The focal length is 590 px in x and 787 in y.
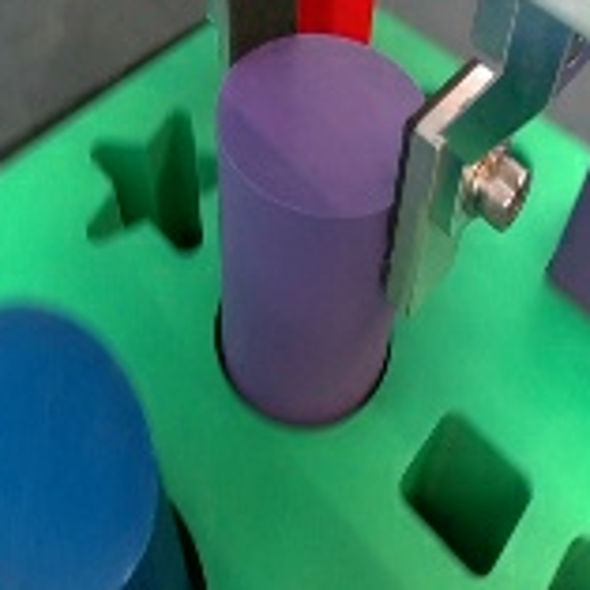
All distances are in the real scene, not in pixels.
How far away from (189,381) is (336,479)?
0.046 metres

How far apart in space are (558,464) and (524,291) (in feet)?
0.148

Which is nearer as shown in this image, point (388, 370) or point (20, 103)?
point (388, 370)

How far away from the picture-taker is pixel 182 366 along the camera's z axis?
168 mm

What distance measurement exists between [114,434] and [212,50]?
0.173 m

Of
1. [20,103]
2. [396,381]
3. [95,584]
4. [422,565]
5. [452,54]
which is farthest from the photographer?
[452,54]

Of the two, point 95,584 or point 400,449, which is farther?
point 400,449

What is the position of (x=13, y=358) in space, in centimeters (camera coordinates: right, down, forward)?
(-5.1, 0.9, 10.5)

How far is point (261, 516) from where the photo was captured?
0.482 feet

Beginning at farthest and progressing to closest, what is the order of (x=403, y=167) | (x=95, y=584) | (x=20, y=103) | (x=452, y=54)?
(x=452, y=54) → (x=20, y=103) → (x=403, y=167) → (x=95, y=584)

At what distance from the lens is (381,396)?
0.540 feet

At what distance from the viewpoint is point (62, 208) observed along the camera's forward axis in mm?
198

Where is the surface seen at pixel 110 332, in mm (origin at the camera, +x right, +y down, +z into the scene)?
(-54, 8, 174)

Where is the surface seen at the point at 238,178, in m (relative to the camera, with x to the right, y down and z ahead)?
(-0.012, -0.019, 0.129)

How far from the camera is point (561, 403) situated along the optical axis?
0.165 metres

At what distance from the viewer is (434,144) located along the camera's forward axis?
10.8 centimetres

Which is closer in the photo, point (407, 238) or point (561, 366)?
point (407, 238)

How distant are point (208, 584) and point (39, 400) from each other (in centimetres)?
5.8

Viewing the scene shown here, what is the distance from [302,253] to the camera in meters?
0.130

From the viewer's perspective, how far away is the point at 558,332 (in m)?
0.177

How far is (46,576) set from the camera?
8.6cm

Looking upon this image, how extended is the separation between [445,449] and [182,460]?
7.6cm

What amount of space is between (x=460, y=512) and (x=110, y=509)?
4.87 inches
